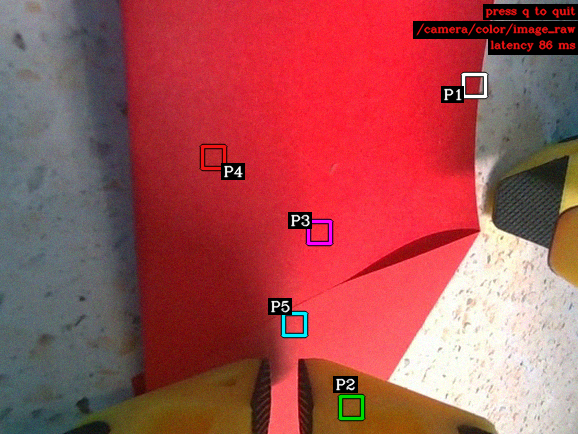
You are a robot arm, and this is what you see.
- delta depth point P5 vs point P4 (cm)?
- approximately 2.3 cm
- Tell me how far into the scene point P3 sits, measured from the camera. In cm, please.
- approximately 9.2 cm
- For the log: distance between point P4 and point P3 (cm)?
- approximately 3.1 cm
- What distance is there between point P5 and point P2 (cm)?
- approximately 2.9 cm
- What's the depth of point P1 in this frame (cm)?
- approximately 11.3 cm
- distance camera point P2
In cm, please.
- approximately 6.8 cm
